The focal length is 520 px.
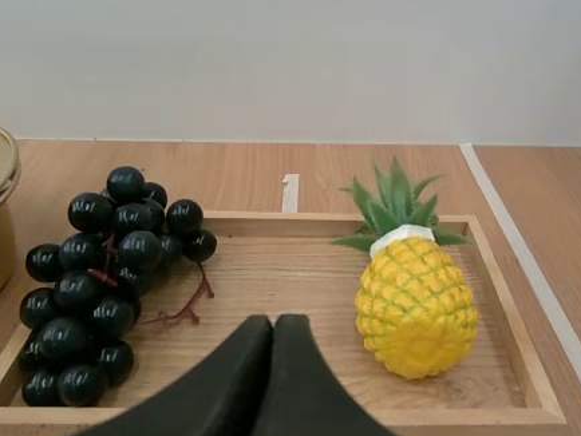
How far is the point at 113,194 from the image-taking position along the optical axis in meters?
0.295

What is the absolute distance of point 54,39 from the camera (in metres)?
0.452

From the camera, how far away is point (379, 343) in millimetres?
247

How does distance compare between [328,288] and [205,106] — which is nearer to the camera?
[328,288]

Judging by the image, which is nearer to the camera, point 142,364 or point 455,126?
point 142,364

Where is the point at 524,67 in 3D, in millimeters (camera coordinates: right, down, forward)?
(211, -136, 446)

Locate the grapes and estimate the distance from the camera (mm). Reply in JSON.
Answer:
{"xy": [103, 284], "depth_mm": 269}

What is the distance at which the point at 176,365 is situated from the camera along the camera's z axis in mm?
276

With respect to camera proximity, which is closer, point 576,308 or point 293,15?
point 576,308

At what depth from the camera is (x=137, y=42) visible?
45.0 cm

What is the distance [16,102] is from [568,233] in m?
0.486

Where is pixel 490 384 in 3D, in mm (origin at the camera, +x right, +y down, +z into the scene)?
(102, 85, 260)

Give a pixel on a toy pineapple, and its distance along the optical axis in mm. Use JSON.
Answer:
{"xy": [411, 286], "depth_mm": 237}

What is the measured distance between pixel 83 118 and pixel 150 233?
270mm

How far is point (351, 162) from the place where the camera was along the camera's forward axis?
46.5cm

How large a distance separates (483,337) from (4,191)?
10.97 inches

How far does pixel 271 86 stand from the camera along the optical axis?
0.468 m

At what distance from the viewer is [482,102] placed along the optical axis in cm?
46.8

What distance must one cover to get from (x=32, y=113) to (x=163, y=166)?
0.460 ft
